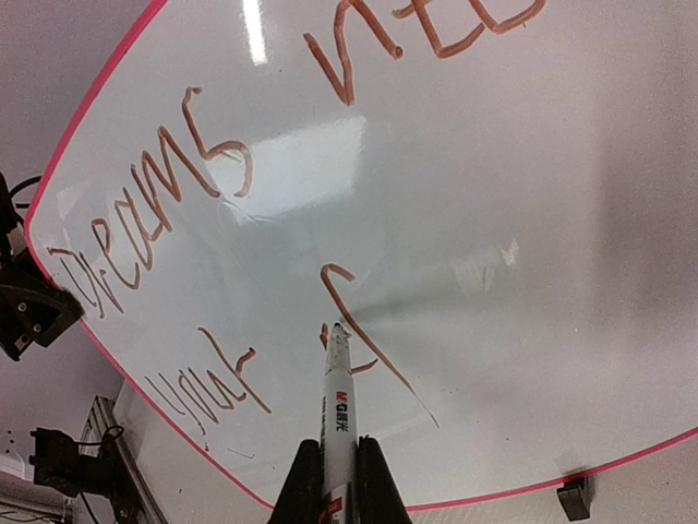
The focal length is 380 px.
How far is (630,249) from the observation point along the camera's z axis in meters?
0.10

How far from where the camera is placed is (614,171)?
9.5 centimetres

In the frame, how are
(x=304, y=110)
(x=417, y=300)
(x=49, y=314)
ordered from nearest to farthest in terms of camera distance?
(x=304, y=110), (x=417, y=300), (x=49, y=314)

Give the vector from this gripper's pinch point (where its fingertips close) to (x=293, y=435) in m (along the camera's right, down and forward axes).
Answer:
(-0.029, 0.048, 0.107)

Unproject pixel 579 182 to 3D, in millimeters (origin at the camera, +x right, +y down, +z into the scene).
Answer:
(75, -25, 100)

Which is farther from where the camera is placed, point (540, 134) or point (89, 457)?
point (89, 457)

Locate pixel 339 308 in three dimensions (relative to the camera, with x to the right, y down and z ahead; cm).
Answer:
(-0.1, 1.8, 14.7)

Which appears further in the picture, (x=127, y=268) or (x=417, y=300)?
(x=127, y=268)

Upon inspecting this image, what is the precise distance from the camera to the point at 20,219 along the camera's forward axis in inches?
9.22

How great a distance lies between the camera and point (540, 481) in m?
0.17

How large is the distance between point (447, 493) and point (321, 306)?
15.2 centimetres

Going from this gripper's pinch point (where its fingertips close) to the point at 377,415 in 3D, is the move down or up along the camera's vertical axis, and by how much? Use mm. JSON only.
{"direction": "down", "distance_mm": 23}

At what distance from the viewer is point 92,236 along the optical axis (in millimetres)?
171

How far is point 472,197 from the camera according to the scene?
113mm

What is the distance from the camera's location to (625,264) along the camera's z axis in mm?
107

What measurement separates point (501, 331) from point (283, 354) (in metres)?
0.10

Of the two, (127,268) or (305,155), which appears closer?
(305,155)

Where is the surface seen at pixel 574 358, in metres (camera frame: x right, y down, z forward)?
(0.095, 0.039, 0.130)

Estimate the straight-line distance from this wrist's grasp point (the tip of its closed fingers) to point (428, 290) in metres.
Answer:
0.06

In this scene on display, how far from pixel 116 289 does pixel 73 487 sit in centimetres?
45.2

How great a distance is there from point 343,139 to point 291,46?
0.04 metres

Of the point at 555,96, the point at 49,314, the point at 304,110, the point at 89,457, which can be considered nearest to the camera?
the point at 555,96

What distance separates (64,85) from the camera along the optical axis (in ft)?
1.57

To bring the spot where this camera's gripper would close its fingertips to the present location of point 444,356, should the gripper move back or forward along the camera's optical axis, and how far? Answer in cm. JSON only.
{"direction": "forward", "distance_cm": 5.2}

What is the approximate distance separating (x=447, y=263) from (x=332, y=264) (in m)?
0.04

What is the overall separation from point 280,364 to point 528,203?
0.420 ft

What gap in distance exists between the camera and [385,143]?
0.369 ft
